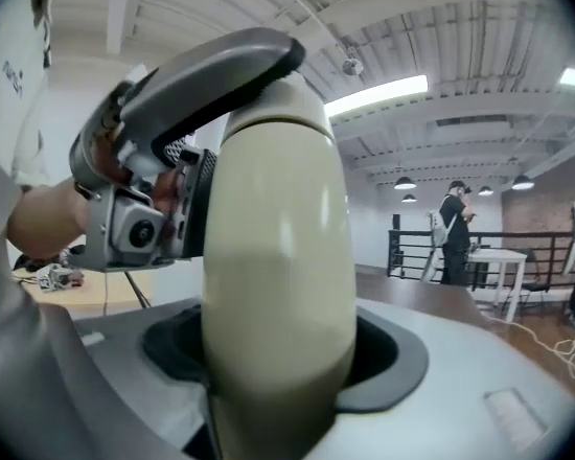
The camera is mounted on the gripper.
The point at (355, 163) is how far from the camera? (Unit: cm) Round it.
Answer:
I'd estimate 414 cm.
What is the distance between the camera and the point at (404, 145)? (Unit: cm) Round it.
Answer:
Close to 303 cm.
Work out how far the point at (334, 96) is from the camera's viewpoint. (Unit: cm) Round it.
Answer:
Approximately 186 cm.
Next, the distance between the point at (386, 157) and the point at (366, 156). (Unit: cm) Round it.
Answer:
About 54 cm, straight-line.
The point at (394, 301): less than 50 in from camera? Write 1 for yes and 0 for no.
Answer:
1
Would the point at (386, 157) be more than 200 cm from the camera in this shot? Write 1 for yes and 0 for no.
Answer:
1
